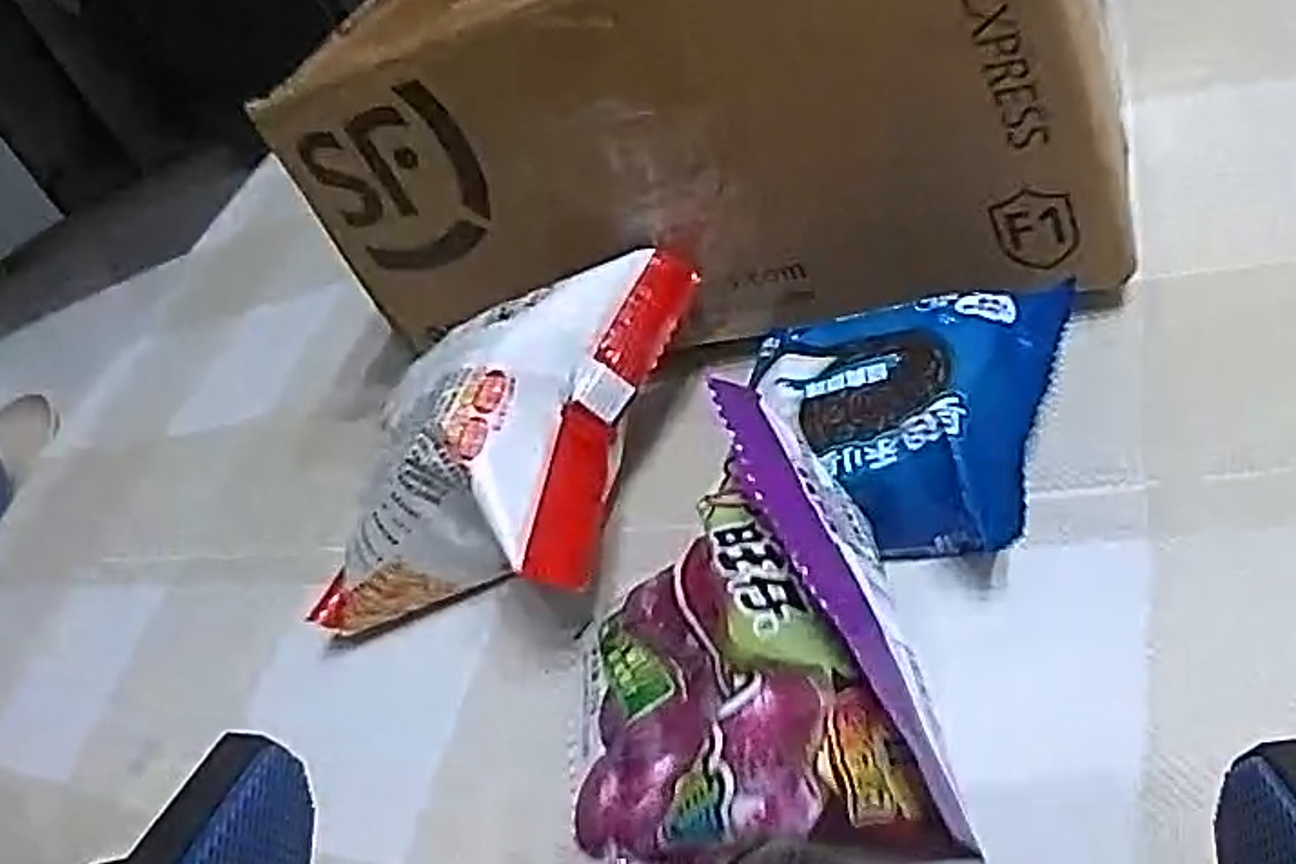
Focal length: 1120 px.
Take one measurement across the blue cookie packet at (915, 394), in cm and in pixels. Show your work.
Physical span ~ 5.7 cm
Opposite edges: (911, 304), (923, 560)
Apparent span = sqrt((923 - 911)**2 + (560 - 304)**2) = 256 px
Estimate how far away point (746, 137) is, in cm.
25.1
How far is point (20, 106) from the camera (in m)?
2.533
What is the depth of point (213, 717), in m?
0.292
